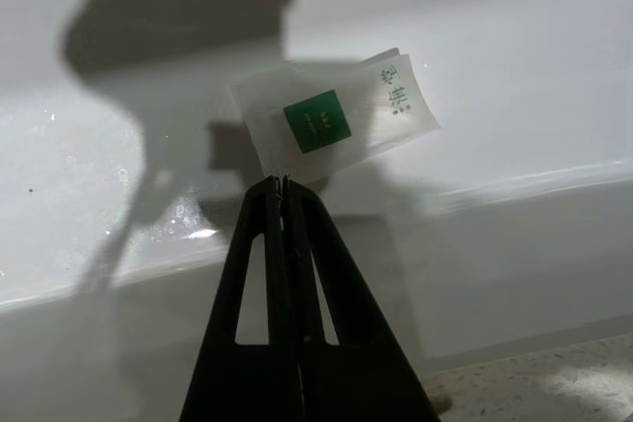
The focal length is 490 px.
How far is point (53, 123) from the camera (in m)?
0.262
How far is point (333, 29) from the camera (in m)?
0.256
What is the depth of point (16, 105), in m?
0.256
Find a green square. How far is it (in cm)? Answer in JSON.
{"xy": [333, 117], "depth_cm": 25.1}
